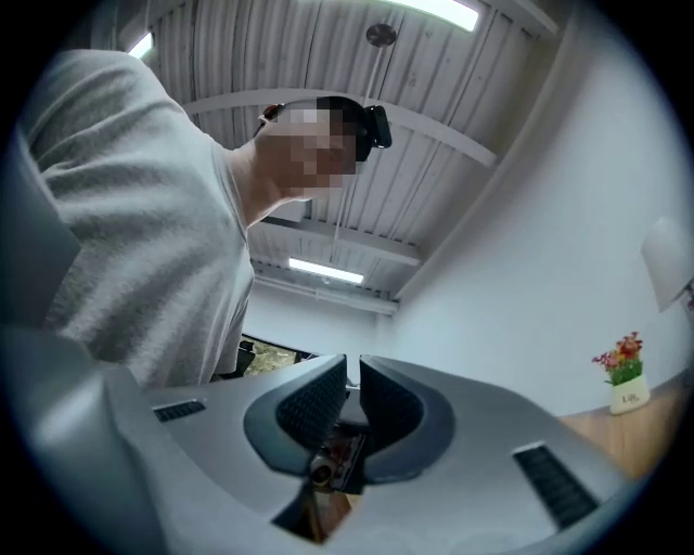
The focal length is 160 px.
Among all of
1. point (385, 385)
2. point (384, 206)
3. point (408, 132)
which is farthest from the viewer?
point (384, 206)

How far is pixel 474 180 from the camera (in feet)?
4.775

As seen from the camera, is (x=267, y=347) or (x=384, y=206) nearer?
(x=384, y=206)

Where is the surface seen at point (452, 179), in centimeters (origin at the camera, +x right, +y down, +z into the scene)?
(132.9, -121.3, 166.5)

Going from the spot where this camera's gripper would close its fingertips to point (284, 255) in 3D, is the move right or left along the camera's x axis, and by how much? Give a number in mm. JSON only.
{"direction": "left", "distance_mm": 1299}

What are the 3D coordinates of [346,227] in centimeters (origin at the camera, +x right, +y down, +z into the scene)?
(-1.1, -79.7, 261.1)

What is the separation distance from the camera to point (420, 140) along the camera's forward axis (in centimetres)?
140.8

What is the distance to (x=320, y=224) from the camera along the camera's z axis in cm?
253.4

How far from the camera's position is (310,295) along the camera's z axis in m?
3.503

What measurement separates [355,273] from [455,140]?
217.9 centimetres

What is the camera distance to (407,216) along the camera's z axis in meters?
2.259

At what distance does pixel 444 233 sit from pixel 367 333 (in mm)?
2689

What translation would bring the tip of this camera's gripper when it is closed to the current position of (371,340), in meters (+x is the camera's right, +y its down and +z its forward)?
(0.569, 1.466, 3.495)

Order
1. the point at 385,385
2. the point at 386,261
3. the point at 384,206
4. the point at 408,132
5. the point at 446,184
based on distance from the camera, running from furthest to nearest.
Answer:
the point at 386,261
the point at 384,206
the point at 446,184
the point at 408,132
the point at 385,385

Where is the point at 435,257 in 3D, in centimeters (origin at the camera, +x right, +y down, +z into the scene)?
(134.0, -27.5, 229.0)

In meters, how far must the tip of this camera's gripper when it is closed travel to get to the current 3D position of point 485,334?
1.785

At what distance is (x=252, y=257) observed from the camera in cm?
345.3

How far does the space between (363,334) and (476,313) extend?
264.5cm

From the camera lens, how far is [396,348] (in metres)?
2.930

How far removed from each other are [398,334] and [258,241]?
3.333 meters

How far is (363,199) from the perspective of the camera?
2163 mm

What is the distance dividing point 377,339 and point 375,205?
2.794 m

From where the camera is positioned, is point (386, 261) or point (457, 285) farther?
point (386, 261)

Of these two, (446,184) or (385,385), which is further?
(446,184)

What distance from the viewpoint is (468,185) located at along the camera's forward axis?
1554 millimetres

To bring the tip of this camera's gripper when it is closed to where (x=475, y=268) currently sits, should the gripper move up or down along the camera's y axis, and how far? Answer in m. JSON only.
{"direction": "up", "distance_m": 0.132}

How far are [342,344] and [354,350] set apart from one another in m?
0.307
